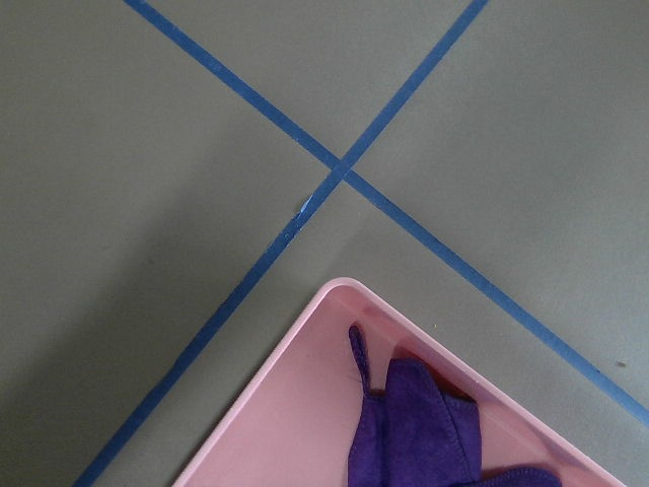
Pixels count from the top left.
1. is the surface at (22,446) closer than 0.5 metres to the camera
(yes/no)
yes
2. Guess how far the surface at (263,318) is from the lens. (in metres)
0.336 metres
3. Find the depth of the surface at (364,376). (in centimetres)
33.7 centimetres
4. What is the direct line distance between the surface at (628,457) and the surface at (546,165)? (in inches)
9.0 inches
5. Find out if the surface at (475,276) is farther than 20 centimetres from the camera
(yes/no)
yes
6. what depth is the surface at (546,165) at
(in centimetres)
36.4 centimetres
